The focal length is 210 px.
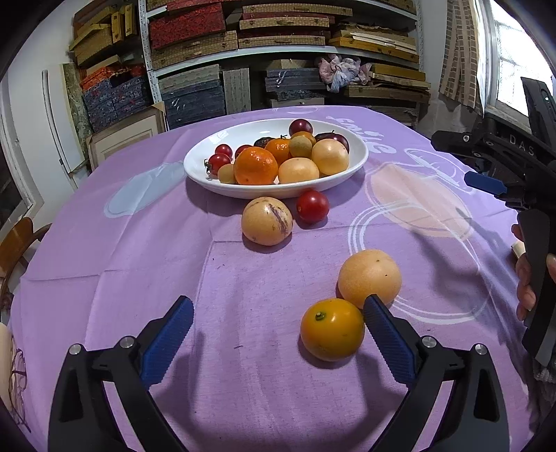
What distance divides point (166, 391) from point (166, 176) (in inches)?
12.74

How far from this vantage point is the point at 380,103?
44.76 inches

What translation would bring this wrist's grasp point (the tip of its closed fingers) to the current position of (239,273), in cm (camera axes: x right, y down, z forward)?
(-3.2, -0.5, 4.0)

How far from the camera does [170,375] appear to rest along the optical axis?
109 mm

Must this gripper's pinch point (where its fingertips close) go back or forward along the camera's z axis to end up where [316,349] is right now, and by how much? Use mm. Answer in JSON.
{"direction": "back", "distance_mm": 26}

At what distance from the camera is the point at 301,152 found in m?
0.229

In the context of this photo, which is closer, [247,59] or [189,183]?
[189,183]

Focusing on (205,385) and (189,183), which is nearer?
(205,385)

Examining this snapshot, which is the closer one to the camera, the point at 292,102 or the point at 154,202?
the point at 154,202

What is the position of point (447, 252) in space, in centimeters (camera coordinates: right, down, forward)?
(16.7, 1.6, 16.4)

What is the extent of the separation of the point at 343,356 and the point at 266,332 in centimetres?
5.5

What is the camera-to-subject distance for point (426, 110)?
1189mm

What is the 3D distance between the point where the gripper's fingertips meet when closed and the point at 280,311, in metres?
0.022

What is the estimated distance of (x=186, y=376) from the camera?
0.110 metres

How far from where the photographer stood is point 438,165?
298 mm

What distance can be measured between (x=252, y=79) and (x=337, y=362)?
1539 mm

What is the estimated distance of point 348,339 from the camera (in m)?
0.100

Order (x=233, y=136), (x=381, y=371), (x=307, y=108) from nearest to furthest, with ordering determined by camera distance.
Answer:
1. (x=381, y=371)
2. (x=233, y=136)
3. (x=307, y=108)

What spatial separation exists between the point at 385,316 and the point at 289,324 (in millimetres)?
70

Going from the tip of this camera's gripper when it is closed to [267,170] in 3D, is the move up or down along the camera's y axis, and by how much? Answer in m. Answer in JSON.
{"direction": "up", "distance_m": 0.103}

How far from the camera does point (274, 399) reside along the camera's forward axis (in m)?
0.100

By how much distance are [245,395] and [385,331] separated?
0.089 metres

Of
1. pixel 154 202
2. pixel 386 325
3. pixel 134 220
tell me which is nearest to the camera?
pixel 386 325

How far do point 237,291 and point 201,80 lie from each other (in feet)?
4.511

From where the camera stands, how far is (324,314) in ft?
0.350

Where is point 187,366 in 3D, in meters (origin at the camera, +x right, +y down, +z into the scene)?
(-0.062, 0.087, 0.115)

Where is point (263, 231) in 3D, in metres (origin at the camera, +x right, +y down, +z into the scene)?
(-0.013, -0.005, 0.172)
